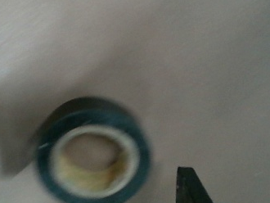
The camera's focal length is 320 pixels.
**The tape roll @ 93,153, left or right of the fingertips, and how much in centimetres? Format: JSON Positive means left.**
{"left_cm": -0.6}

